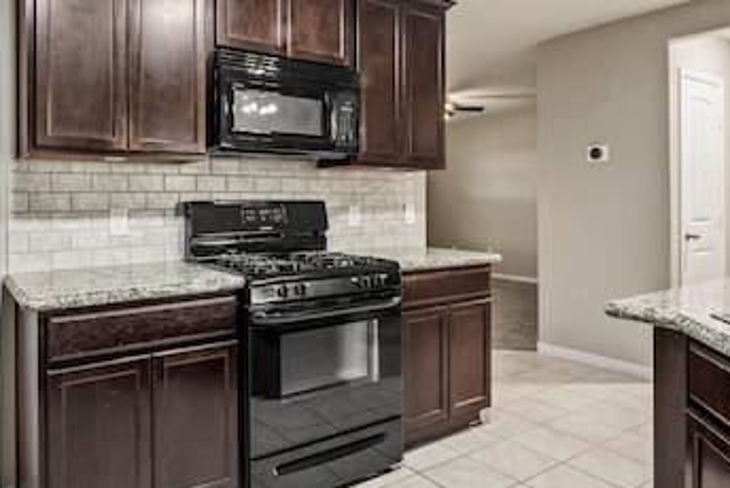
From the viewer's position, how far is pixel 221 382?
7.35ft

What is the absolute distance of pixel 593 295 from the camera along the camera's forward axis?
4.57 metres

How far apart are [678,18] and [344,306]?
310cm

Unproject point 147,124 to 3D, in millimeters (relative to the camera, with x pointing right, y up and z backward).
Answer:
(-884, 487, -2268)

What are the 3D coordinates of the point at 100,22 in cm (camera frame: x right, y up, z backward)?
(-102, 85, -210)

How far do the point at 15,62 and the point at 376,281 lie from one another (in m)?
1.74

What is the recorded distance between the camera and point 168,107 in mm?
2321

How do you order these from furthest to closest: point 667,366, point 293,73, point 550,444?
1. point 550,444
2. point 293,73
3. point 667,366

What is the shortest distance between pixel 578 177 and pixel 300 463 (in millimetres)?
3150

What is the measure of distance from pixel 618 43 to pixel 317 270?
122 inches

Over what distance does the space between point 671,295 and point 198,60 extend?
193 cm

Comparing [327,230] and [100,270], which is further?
[327,230]

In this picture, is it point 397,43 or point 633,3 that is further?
point 633,3

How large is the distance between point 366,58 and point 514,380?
94.2 inches

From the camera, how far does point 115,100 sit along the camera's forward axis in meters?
2.17

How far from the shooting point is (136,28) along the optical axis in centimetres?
220

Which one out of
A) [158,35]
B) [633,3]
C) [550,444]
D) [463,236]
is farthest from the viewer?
[463,236]

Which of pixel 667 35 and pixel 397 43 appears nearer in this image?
pixel 397 43

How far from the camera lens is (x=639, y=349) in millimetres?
4306

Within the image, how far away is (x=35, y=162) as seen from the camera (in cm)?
227

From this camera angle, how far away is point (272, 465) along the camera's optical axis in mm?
2354

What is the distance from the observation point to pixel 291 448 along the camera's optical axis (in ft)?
7.92

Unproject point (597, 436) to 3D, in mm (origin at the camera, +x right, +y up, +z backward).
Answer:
(1157, -956, -3306)
